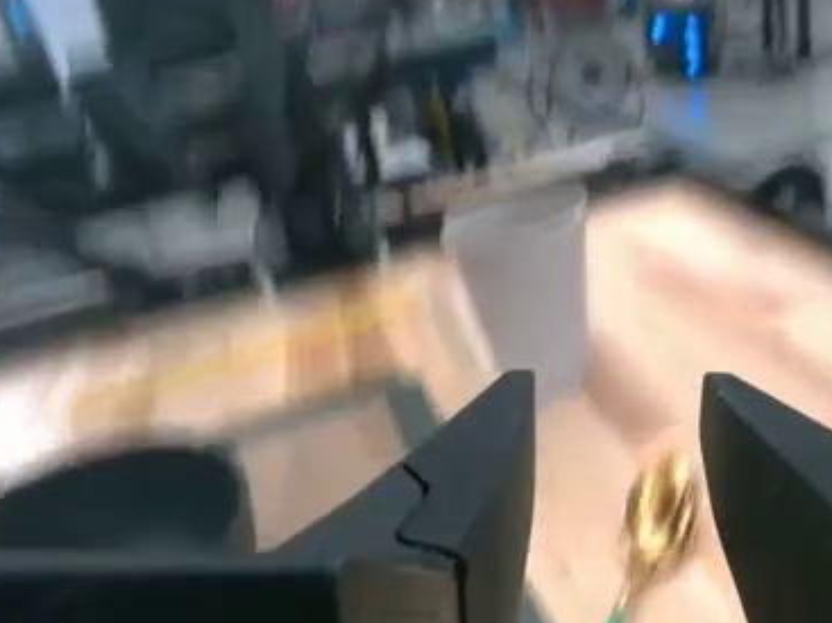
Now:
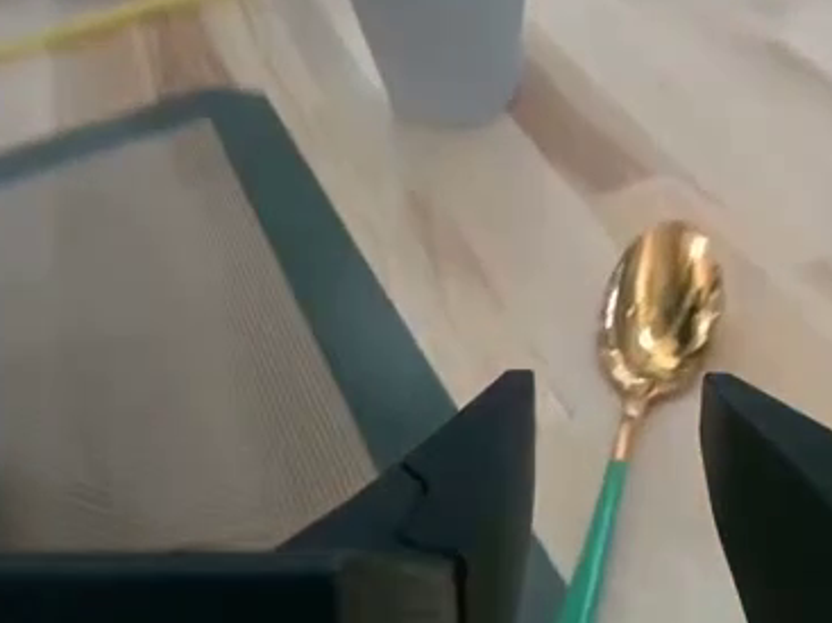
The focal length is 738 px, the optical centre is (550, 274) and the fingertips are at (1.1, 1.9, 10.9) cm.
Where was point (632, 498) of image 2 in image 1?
out of view
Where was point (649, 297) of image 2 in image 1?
[650, 501]
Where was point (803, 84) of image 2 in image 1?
[790, 361]
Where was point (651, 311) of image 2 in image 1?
[651, 509]
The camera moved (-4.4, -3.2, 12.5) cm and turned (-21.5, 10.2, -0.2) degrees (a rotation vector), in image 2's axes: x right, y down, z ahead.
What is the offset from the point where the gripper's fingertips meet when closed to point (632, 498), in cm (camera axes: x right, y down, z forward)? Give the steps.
In image 1: out of view, so can't triangulate
Depth by eye ≈ 18.0 cm
Right of the camera = (x − centre x) × depth / focal length = (632 − 550) × 18.0 / 738 = 2.0 cm
Down from the camera = (y − centre y) × depth / focal length = (498 − 274) × 18.0 / 738 = 5.5 cm
Offset = (right, down, depth) − fingertips = (2.0, 5.5, 18.0) − (1.1, 1.9, 10.9) = (0.9, 3.6, 7.1) cm
If I closed now, would that point be between the fingertips? no
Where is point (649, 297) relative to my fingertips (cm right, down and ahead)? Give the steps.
In image 1: (650, 501)
Lens distortion: small
Corrected for the turn = (650, 501) rotated by (21.5, -10.2, 0.2) degrees = (515, 216)
Shift in x = 515 − 649 = -134 px
Pixels from centre = 515 − 550 = -35 px
Depth = (focal length × move right − pixels from centre × move ahead) / shift = (738 × (-4.4) − (-35) × 12.5) / (-134) = (-3247.2 − (-437.5)) / (-134) = -2809.7 / (-134) = 21.0 cm
Right of the camera = (x − centre x) × depth / focal length = (649 − 550) × 21.0 / 738 = 2.8 cm
Down from the camera = (y − centre y) × depth / focal length = (297 − 274) × 21.0 / 738 = 0.7 cm
Offset = (right, down, depth) − fingertips = (2.8, 0.7, 21.0) − (1.1, 1.9, 10.9) = (1.7, -1.2, 10.1) cm
If I closed now, would that point be between the fingertips? no
